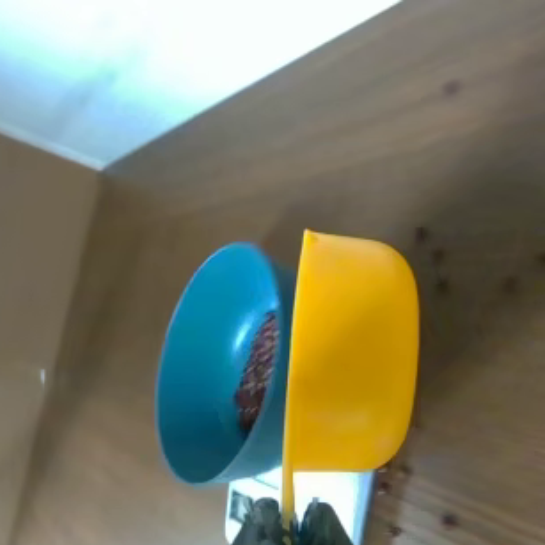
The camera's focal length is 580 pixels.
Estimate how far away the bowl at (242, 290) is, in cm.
41.0
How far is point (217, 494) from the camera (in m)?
0.543
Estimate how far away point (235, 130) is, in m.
0.705
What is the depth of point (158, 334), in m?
0.739
